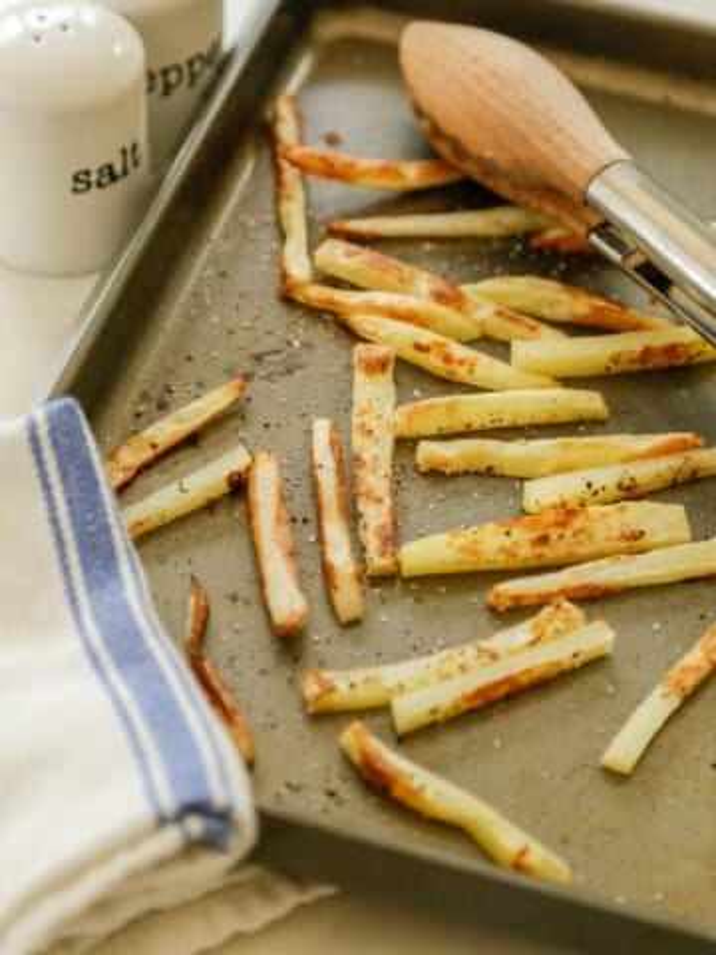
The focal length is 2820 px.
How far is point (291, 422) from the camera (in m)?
0.846
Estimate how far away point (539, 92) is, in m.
0.909
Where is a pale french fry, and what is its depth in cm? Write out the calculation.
Position in the image: (547, 540)
Opposite edges: (398, 560), (687, 520)
Size in the image = sqrt((687 - 398)**2 + (560 - 520)**2) = 292 px
True size ~ 8.3 cm
Depth = focal length * true size / size in the image = 2820 * 8.3 / 292 = 80.2 cm
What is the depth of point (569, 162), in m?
0.884
